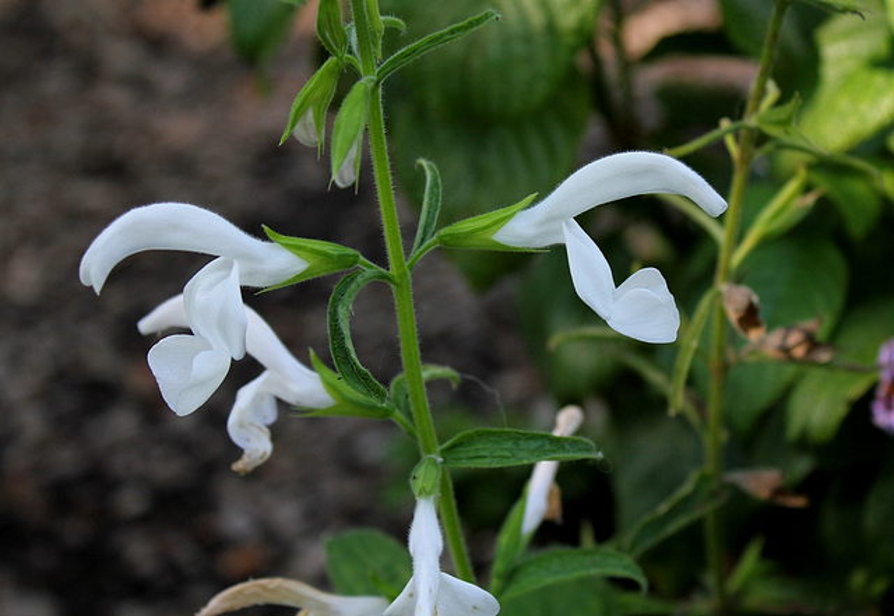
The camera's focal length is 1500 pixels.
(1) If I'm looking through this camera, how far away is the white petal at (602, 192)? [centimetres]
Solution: 26.1 cm
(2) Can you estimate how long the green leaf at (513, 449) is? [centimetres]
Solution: 2.8 cm
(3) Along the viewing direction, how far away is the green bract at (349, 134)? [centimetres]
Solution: 24.3 cm
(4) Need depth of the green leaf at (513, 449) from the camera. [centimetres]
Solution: 26.5 cm
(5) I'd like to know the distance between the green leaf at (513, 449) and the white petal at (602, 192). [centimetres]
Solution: 4.8 cm
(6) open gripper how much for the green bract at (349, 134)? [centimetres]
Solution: 0.5 cm
